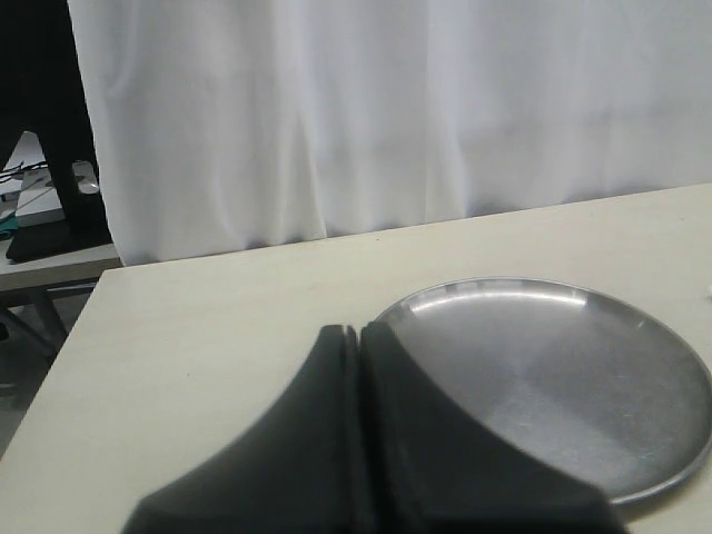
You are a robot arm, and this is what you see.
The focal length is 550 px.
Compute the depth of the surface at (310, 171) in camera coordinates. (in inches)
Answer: 25.6 in
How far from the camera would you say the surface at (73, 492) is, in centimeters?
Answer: 36.5 cm
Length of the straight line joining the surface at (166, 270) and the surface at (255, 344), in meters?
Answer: 0.210 m
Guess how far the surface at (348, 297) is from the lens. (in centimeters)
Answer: 56.3 cm
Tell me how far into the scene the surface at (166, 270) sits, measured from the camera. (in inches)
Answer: 25.7 in
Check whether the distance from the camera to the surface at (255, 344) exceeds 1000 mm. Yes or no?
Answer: No
